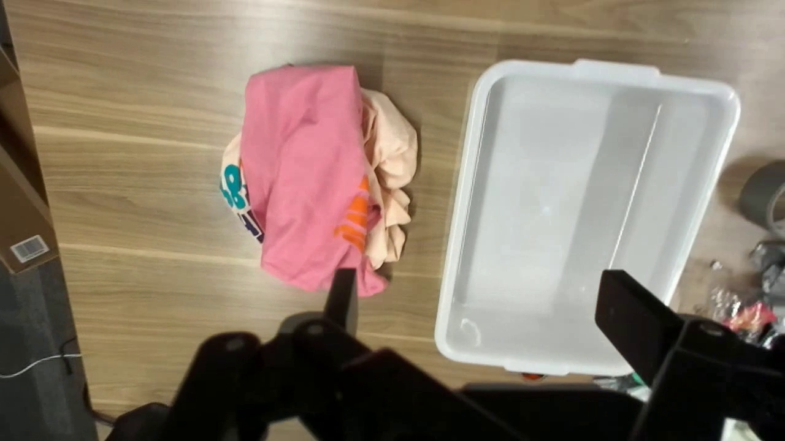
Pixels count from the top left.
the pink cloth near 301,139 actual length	26.5 cm.
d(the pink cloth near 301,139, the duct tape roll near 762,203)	55.8 cm.
